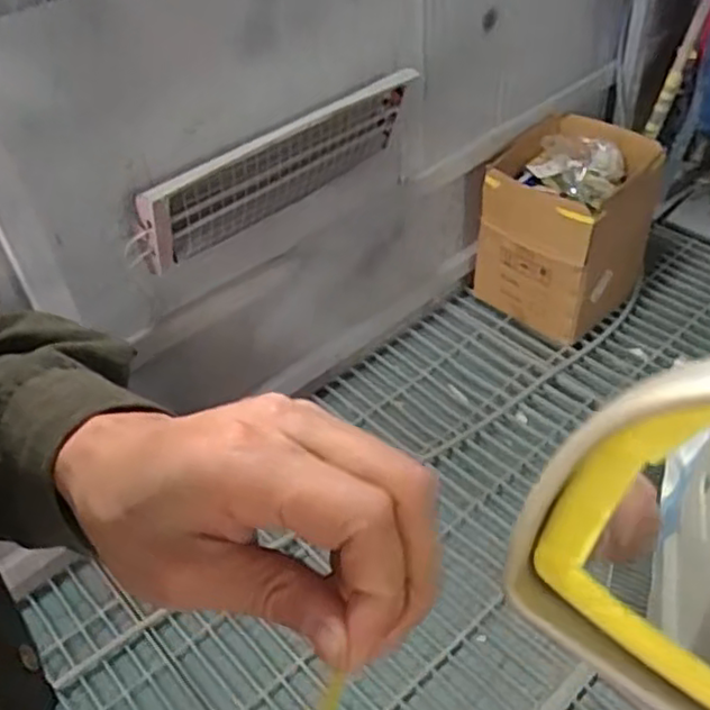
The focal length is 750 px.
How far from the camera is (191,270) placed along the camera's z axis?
1380 millimetres

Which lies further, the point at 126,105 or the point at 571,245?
the point at 571,245

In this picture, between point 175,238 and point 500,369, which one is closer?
point 175,238

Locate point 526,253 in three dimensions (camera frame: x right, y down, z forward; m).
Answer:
(0.423, -0.251, 1.845)

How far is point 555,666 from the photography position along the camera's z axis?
1358mm

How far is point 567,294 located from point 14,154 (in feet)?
4.20

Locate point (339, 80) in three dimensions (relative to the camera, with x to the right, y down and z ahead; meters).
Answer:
(-0.028, -0.507, 1.380)

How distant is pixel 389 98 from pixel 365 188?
220 millimetres

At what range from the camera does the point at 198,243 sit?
1.34 m

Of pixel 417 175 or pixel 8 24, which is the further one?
pixel 417 175

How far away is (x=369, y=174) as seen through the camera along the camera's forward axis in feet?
5.22

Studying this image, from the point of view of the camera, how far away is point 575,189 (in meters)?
1.77

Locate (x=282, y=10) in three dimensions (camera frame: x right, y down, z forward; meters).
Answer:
(-0.124, -0.588, 1.277)

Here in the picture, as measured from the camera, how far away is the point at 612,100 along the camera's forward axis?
6.808 ft

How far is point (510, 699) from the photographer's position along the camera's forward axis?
4.363 ft

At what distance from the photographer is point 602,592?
0.753 ft

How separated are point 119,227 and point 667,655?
1.19 metres

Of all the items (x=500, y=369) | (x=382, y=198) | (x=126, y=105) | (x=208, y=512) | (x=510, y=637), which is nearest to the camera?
(x=208, y=512)

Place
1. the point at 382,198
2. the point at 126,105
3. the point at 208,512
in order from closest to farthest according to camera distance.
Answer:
1. the point at 208,512
2. the point at 126,105
3. the point at 382,198

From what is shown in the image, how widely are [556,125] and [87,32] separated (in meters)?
1.19

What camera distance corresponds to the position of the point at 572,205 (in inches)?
66.52

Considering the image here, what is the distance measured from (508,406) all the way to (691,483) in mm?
1339

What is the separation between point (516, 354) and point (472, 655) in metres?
0.80
